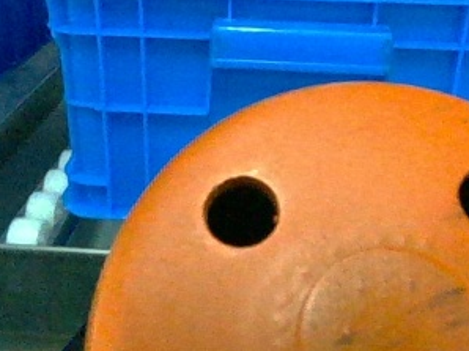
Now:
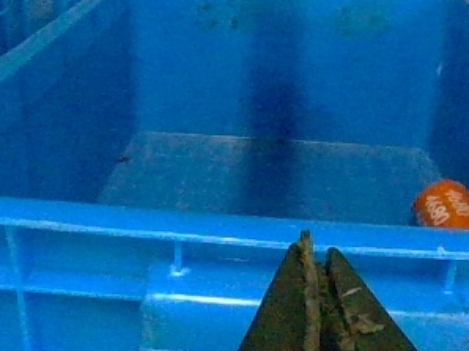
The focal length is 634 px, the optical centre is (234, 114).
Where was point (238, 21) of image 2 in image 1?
out of view
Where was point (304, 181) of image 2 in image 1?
hidden
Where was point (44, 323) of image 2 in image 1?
[153, 60]
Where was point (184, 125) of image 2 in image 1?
hidden
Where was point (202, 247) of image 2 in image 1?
[242, 4]
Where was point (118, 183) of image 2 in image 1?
hidden
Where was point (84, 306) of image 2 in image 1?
[176, 47]
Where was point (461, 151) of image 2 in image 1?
hidden
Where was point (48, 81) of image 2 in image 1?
out of view
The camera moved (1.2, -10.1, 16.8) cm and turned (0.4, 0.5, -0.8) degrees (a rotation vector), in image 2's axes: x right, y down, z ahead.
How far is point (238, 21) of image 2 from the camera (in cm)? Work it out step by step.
In image 1: out of view, so can't triangulate
Estimated depth ≈ 58.6 cm
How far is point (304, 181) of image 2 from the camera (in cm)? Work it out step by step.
In image 1: hidden, so can't triangulate
Estimated depth ≈ 56.1 cm
